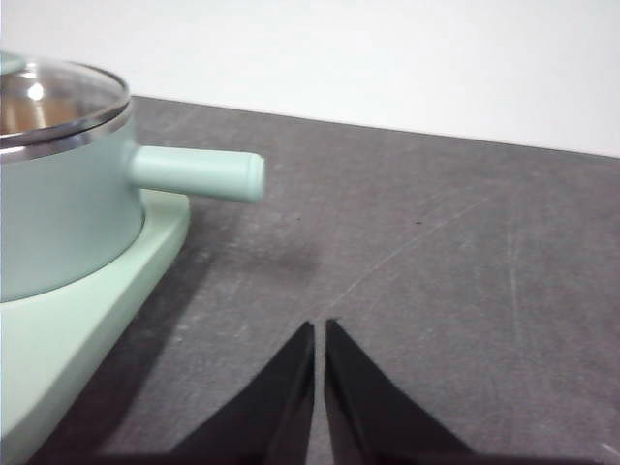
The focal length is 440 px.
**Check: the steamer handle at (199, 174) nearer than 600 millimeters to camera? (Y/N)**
Y

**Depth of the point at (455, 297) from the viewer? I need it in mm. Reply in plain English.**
The estimated depth of the point at (455, 297) from the camera is 364 millimeters.

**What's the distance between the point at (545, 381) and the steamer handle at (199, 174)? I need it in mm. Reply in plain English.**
A string stretched from the point at (545, 381) to the steamer handle at (199, 174) would measure 267 millimeters.

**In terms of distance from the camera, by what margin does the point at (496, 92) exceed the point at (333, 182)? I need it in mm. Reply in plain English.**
From the camera, the point at (496, 92) is more distant than the point at (333, 182) by 138 millimeters.

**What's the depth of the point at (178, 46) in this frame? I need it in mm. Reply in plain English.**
Measured from the camera, the point at (178, 46) is 693 millimeters away.

